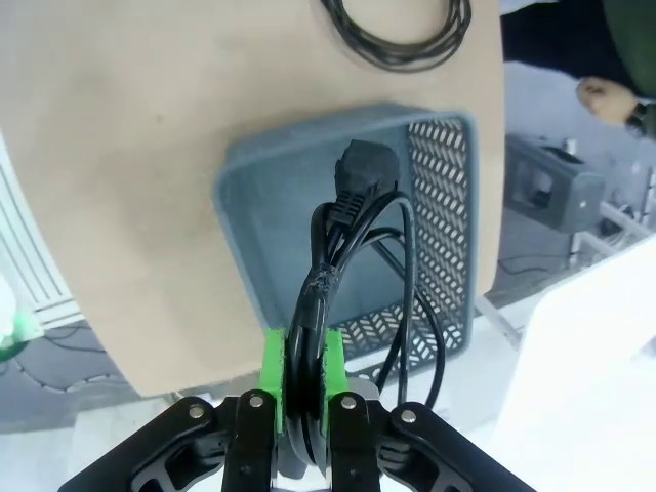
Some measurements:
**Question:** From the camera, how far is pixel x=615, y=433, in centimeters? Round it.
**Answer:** Approximately 102 centimeters

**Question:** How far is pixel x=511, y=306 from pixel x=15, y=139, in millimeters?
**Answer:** Approximately 2180 millimeters

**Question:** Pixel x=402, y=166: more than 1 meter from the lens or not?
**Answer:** Nope

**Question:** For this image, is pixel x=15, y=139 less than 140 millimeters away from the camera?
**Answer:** Nope

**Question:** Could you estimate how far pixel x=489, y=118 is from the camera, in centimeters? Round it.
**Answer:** Approximately 43 centimeters

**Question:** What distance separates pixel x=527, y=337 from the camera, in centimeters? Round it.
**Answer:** Approximately 70 centimeters

